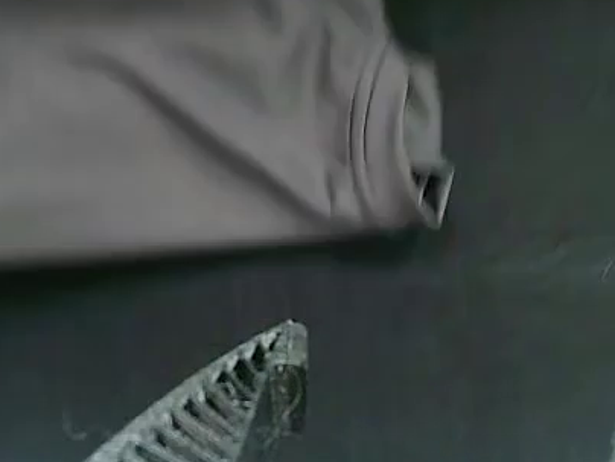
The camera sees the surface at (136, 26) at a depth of 0.347 m.
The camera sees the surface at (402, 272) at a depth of 0.326 m.
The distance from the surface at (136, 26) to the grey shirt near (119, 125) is 0.051 m.
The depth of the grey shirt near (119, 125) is 0.339 m.
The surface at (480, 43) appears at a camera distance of 0.348 m.
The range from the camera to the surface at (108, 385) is 0.317 m.
